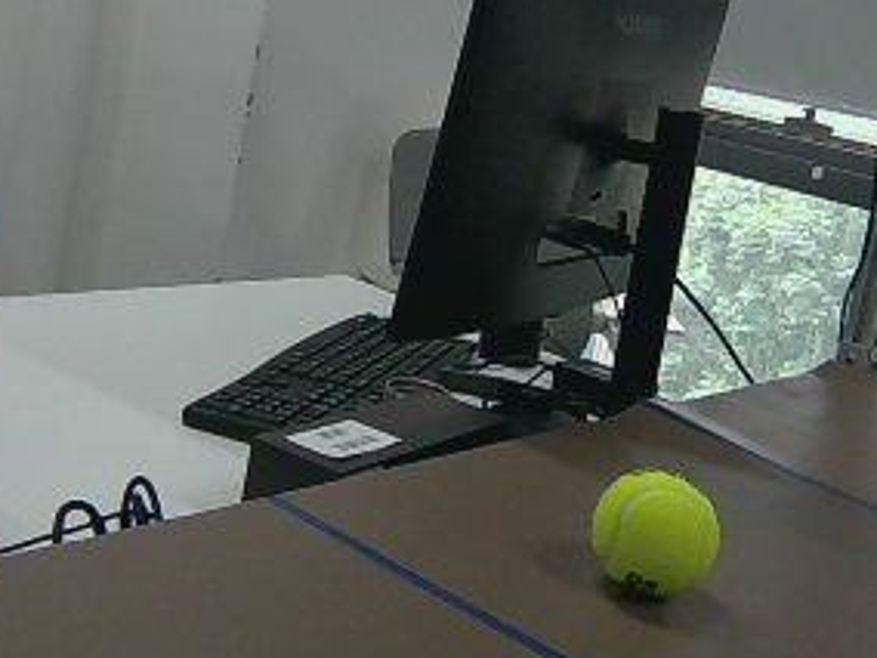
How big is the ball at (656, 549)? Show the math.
Actual size ≈ 6.6 cm
Opposite edges: (656, 471), (656, 597)
Size in pixels = 597 - 471 = 126 px
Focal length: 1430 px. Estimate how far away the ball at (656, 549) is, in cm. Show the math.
Depth = focal length * actual size / size in pixels = 1430 * 6.6 / 126 = 74.9 cm
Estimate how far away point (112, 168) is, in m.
2.52
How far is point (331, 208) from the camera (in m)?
2.59
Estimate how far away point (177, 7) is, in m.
2.45
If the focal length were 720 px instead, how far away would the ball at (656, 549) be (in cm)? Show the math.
Depth = focal length * actual size / size in pixels = 720 * 6.6 / 126 = 37.7 cm
